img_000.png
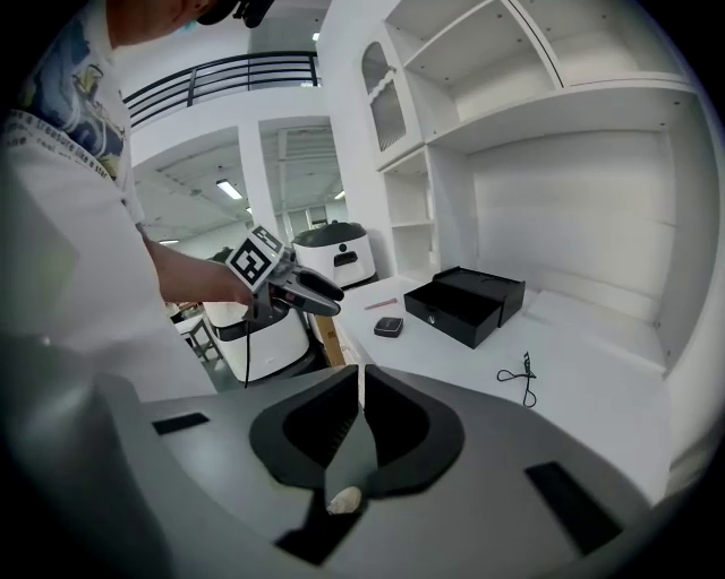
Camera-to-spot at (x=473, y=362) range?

0.284 m

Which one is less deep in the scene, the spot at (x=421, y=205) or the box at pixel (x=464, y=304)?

the box at pixel (x=464, y=304)

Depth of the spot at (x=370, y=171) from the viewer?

1.115 m

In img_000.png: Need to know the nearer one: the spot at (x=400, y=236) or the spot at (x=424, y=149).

the spot at (x=424, y=149)

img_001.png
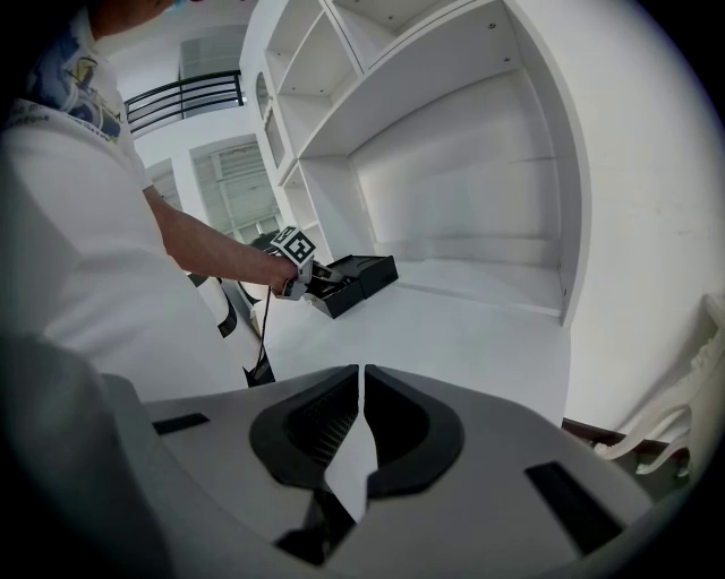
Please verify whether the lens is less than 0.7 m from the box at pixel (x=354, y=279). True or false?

true

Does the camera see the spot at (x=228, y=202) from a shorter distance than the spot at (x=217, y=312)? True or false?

false

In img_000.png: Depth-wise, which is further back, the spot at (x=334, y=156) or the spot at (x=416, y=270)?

the spot at (x=334, y=156)

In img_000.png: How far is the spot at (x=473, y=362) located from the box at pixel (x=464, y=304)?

0.198 m

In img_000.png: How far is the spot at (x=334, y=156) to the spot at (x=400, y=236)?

3.120 m

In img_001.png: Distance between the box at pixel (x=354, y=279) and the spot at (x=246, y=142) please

2.507 m

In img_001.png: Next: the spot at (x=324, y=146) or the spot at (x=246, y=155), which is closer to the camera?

the spot at (x=324, y=146)

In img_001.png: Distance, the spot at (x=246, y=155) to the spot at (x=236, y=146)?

0.642 m

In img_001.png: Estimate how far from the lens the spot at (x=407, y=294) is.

0.434 m

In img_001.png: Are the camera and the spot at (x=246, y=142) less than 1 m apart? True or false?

false

